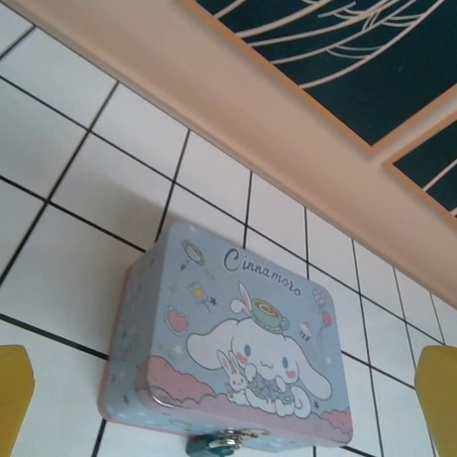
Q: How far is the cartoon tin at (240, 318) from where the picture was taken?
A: 27.6 centimetres
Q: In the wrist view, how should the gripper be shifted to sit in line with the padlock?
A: 0.0 centimetres to the left; 17.8 centimetres down
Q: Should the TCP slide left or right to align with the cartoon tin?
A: Right
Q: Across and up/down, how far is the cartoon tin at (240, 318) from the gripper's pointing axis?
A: 1.3 centimetres to the right; 11.2 centimetres down
